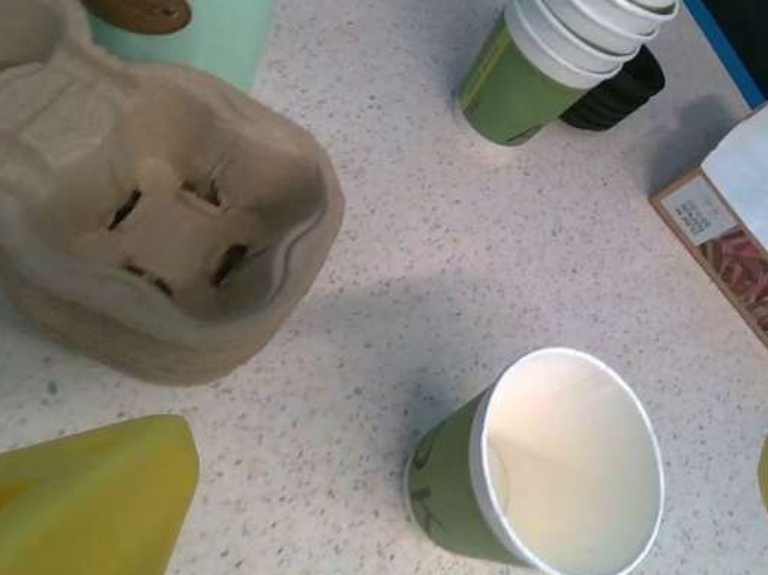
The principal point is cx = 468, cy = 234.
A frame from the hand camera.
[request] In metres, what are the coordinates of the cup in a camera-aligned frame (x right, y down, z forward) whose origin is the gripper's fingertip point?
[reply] (0.038, 0.093, 0.205)
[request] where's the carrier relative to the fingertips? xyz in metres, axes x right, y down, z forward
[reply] (-0.137, -0.034, 0.145)
